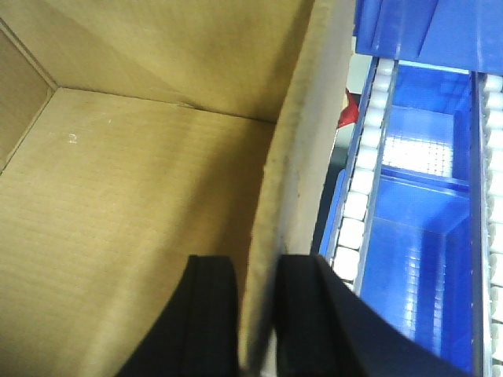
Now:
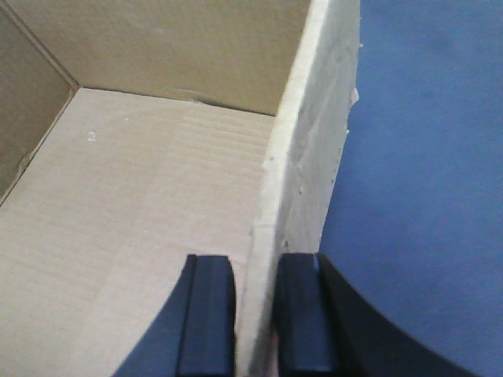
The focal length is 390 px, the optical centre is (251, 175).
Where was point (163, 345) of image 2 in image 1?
on the gripper
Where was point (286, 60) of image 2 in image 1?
[283, 78]
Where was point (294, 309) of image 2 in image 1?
on the gripper
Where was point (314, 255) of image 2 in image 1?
on the gripper
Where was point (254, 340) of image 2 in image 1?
moved
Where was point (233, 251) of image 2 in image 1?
hidden
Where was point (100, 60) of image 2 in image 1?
[94, 69]
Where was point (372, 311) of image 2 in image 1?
on the gripper
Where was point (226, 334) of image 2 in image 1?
on the gripper
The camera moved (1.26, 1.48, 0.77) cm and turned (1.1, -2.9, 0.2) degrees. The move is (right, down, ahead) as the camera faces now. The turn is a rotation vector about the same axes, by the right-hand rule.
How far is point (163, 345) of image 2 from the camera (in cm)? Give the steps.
Match in image 1: it moves with the camera, so can't triangulate
Depth by eye ~ 7.2 cm
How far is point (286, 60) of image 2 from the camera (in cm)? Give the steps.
Match in image 1: (283, 78)
Lens distortion: small
Corrected for the turn = (283, 78) rotated by (-1.1, 2.9, -0.2) degrees = (302, 85)
Disparity in y = 85 - 60 = 25 px
Pixels from centre = 85 - 175 = -90 px
Depth = (focal length * move down - pixels from centre * move ahead) / disparity = (390 * 1.48 - (-90) * 0.77) / 25 = (577.2 - (-69.3)) / 25 = 646.5 / 25 = 25.9 cm
